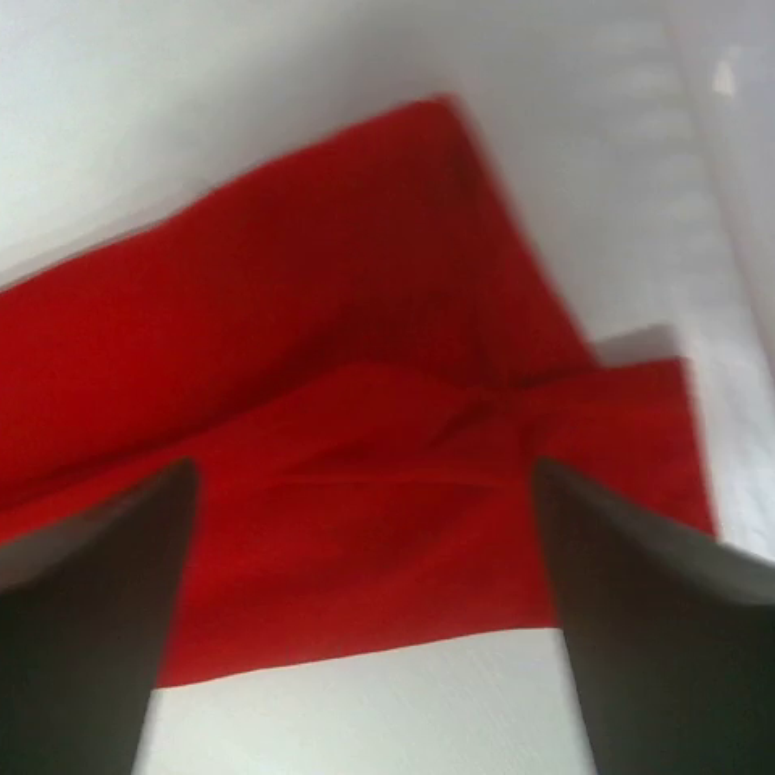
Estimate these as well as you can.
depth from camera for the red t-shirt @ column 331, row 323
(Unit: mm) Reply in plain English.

Depth: 198 millimeters.

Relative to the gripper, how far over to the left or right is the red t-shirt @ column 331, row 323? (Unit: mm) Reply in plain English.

Should be 9 millimeters to the left.

